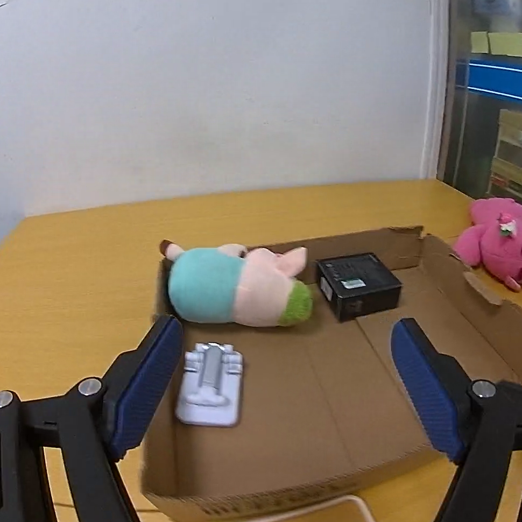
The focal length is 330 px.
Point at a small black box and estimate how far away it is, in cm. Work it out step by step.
Pixel: (357, 284)
Opposite edges: (321, 292), (395, 277)
Size in pixels = sqrt((395 - 321)^2 + (292 - 277)^2) = 76 px
Real size ≈ 11.0 cm
Distance = focal length * real size / size in pixels = 330 * 11.0 / 76 = 47.8 cm
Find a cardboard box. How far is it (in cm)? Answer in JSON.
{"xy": [327, 425], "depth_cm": 30.0}
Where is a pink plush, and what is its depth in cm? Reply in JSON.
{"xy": [500, 241], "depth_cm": 50.4}
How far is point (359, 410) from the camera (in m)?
0.316
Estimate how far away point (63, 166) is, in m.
0.749
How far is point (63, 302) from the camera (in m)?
0.458
